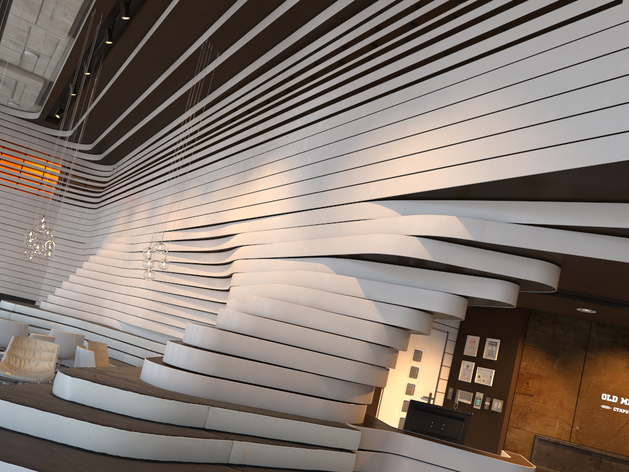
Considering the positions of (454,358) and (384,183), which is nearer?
(384,183)

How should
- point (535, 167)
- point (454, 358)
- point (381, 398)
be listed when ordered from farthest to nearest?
point (454, 358) → point (381, 398) → point (535, 167)

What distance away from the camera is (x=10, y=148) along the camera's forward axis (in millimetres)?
16289

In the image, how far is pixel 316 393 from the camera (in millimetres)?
4430

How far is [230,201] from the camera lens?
7818mm

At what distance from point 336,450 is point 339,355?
782mm

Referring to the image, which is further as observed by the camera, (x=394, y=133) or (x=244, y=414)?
(x=394, y=133)

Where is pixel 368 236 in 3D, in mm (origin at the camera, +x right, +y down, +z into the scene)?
(458, 8, 4732)

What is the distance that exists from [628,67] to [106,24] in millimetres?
8982

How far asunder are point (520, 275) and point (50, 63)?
460 inches

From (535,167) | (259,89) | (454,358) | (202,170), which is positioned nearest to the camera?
(535,167)

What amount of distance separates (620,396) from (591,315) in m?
1.11

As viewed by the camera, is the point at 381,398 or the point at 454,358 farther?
the point at 454,358

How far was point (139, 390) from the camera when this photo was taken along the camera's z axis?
3679mm

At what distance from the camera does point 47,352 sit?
684cm

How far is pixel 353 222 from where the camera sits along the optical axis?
5.17 meters

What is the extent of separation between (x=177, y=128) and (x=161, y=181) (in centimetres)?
132

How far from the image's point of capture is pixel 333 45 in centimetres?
669

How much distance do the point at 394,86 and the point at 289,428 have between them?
127 inches

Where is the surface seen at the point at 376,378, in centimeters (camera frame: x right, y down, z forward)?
(53, 123, 464)

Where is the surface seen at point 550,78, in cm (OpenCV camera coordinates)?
(156, -103, 378)

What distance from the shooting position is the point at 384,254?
4527 mm

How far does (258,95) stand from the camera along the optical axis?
329 inches
